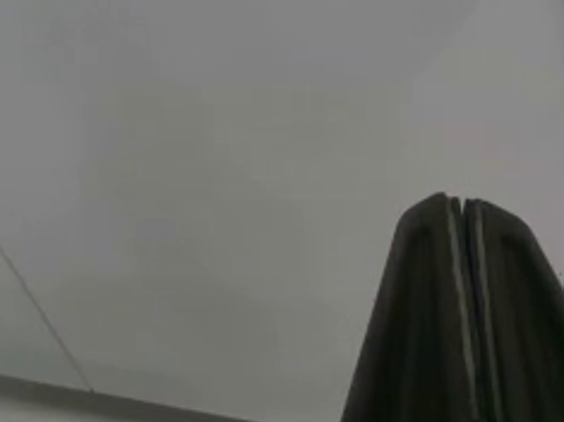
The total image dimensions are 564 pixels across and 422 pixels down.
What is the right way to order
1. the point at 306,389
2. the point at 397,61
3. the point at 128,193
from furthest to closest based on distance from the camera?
the point at 306,389
the point at 128,193
the point at 397,61

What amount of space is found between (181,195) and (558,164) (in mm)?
207

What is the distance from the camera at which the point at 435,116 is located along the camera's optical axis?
34.6cm

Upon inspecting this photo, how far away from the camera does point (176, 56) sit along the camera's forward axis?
0.366m

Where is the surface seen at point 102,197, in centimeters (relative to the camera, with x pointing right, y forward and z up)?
(-10.0, 47.2, 0.7)

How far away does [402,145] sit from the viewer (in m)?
0.366

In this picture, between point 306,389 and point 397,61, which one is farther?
point 306,389

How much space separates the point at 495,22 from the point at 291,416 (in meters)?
0.416

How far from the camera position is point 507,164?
355 mm

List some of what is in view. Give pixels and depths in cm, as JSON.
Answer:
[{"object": "cupboard doors", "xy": [238, 101], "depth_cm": 37.6}]

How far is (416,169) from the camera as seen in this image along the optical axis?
0.376 m

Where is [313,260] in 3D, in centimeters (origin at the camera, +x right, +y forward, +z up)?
(2.1, 46.0, -2.9)

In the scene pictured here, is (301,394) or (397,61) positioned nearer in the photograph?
(397,61)

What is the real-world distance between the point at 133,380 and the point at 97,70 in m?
0.344

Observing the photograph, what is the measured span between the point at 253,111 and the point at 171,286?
18.7 cm

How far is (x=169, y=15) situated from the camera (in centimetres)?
34.8

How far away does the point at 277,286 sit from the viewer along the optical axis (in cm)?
49.1

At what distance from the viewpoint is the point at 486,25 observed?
301mm
